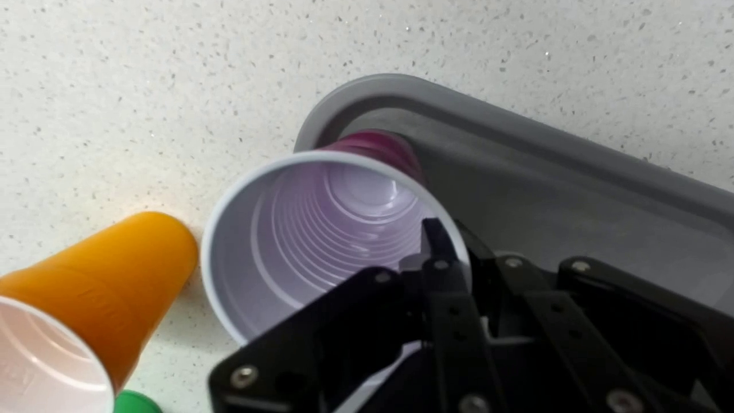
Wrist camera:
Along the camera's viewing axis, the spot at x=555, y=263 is 272 mm out.
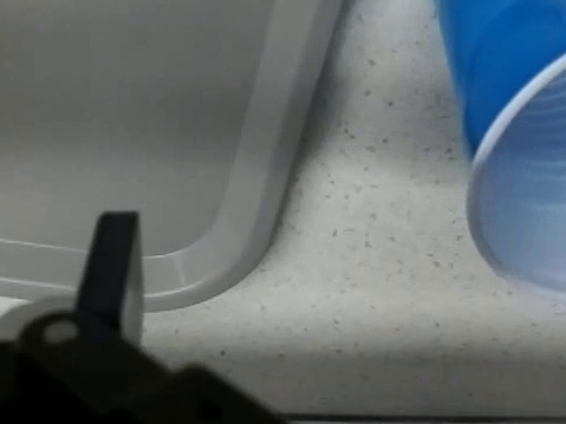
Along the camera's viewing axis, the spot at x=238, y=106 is 335 mm out.
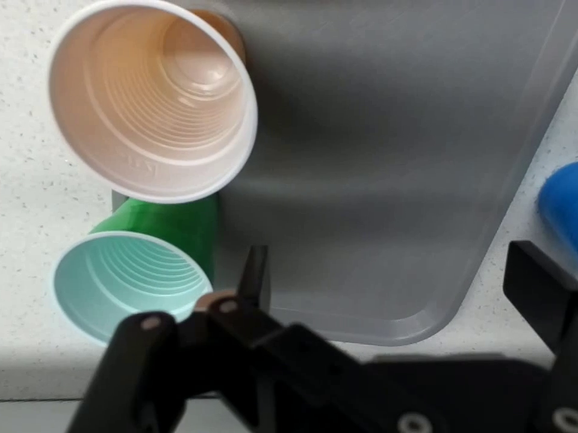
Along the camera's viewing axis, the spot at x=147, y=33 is 268 mm out.
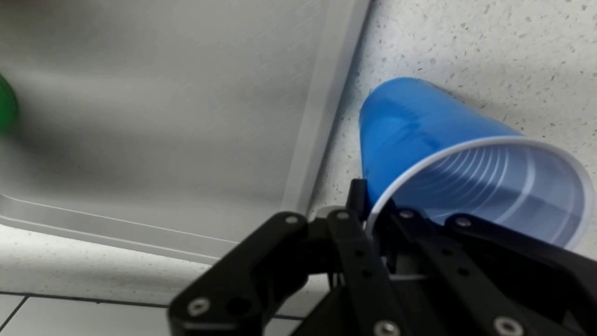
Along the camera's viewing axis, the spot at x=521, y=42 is 208 mm out.
